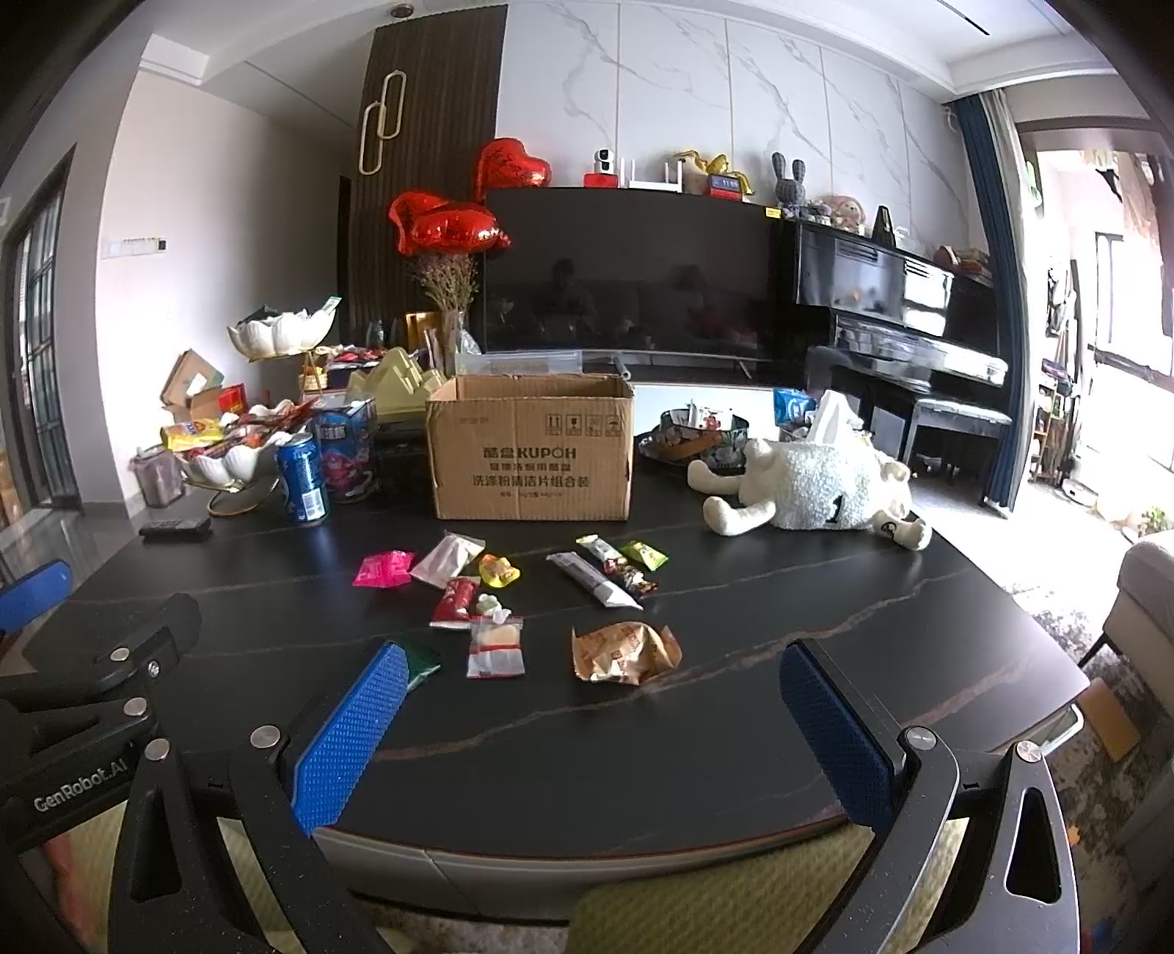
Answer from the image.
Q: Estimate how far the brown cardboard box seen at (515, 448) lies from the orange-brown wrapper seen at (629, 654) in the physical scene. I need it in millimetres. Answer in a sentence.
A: The estimated distance from the brown cardboard box seen at (515, 448) to the orange-brown wrapper seen at (629, 654) is 283 millimetres.
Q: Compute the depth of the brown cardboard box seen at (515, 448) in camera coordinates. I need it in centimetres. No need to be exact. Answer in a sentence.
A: The z-distance from the camera to the brown cardboard box seen at (515, 448) is 50 centimetres.
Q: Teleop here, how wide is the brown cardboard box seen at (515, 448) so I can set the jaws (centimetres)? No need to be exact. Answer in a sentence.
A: The physical width of the brown cardboard box seen at (515, 448) comes out to 23 centimetres.
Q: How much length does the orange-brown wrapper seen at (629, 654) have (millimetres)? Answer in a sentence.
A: The estimate for the length of the orange-brown wrapper seen at (629, 654) is 79 millimetres.
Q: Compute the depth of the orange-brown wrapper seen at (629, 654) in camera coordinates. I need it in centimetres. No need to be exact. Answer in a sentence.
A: In this image, the depth of the orange-brown wrapper seen at (629, 654) is roughly 30 centimetres.
